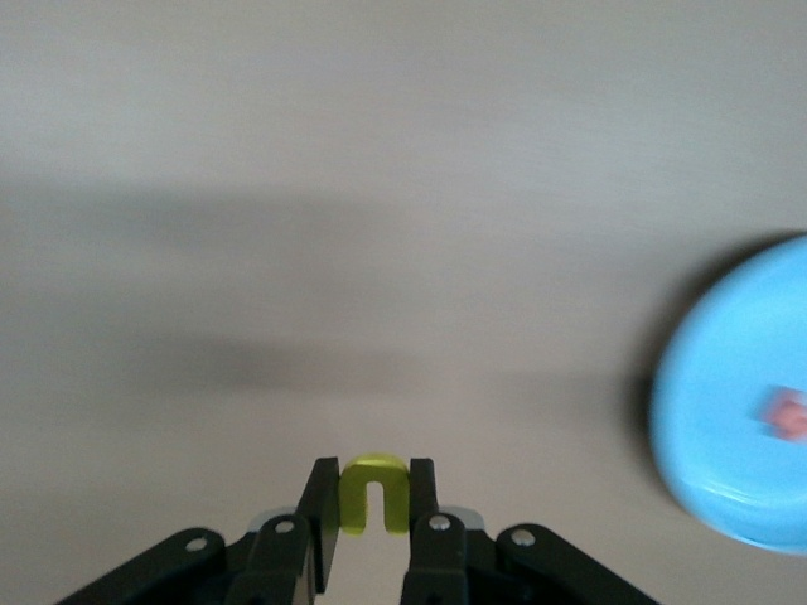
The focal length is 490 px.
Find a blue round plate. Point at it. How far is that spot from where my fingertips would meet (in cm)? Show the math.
Where the fingertips would meet: at (373, 482), depth ≈ 16.4 cm
Blue round plate: at (729, 396), depth ≈ 29.6 cm
Forward = object depth - fingertip depth = 29.6 - 16.4 = 13.2 cm
Right of the fingertips ≈ 20.9 cm
Down from the fingertips ≈ -0.4 cm
Distance = sqrt(forward^2 + right^2 + down^2) = sqrt(13.2^2 + 20.9^2 + (-0.4)^2) = 24.7 cm
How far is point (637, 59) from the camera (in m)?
0.26
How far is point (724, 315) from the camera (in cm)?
28.2
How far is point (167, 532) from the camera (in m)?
0.32
